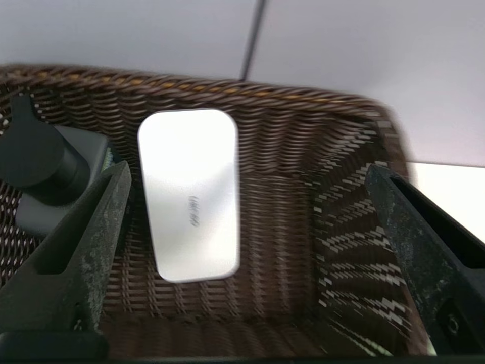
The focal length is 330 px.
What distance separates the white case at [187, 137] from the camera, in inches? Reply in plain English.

From the viewpoint of this photo, the white case at [187, 137] is 8.2 inches away.

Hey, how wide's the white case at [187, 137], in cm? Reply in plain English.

To fit around the white case at [187, 137], the fingers should spread 6.3 centimeters.

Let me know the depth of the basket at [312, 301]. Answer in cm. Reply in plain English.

The distance from the camera to the basket at [312, 301] is 27.6 centimeters.

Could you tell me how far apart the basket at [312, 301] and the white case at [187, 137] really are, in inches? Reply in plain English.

The basket at [312, 301] and the white case at [187, 137] are 7.0 inches apart.

